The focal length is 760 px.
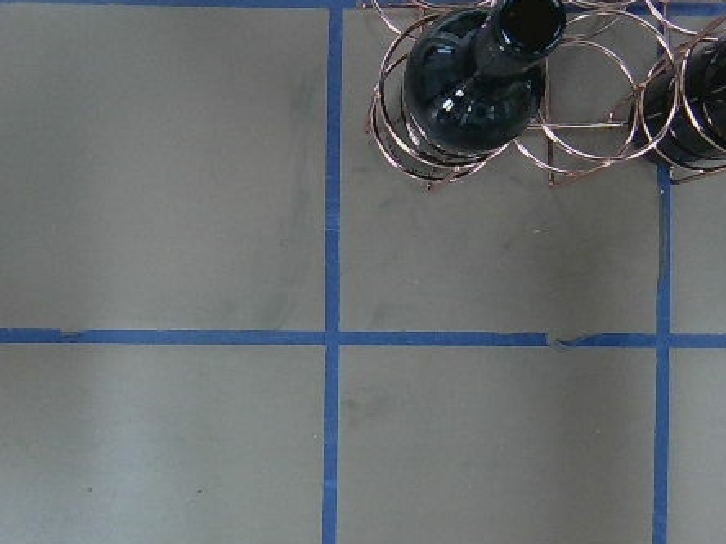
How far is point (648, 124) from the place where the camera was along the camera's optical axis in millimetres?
490

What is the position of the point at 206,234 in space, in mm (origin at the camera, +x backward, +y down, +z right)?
(-530, -26, -110)

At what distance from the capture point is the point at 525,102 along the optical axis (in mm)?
370

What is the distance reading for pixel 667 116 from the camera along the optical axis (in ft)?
1.430

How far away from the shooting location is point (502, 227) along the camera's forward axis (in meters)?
0.539

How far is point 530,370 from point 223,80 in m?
0.298

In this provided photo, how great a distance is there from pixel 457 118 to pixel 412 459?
10.31 inches

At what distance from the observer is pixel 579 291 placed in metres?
0.541

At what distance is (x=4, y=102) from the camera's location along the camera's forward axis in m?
0.525

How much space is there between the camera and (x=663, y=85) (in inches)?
18.94

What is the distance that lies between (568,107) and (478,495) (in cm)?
28.3

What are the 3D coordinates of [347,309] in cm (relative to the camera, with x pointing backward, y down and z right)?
(-53.3, 2.7, -1.1)

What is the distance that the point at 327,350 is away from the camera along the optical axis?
531mm

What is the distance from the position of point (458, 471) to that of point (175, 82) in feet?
1.111

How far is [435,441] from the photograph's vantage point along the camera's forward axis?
0.533 metres

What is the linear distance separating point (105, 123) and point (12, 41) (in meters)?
0.086

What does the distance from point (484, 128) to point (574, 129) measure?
190 mm

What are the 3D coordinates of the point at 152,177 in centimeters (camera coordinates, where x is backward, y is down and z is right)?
(-52.9, -6.6, -14.7)
